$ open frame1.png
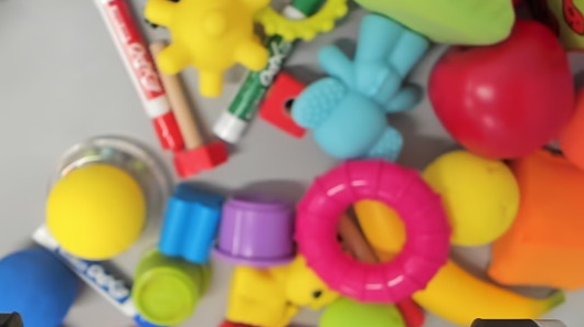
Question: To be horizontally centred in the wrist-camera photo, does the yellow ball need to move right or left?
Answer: Right.

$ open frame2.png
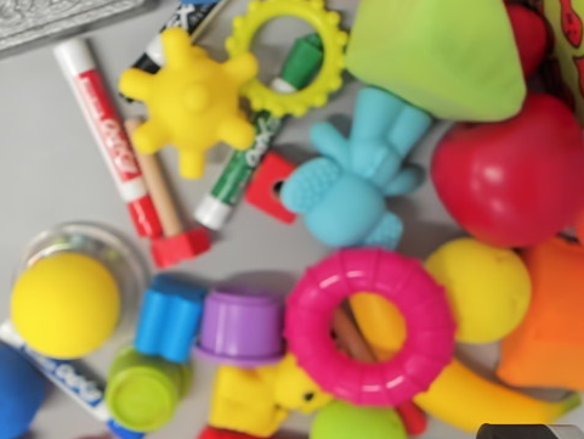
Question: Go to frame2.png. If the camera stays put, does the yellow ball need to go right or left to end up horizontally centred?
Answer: Right.

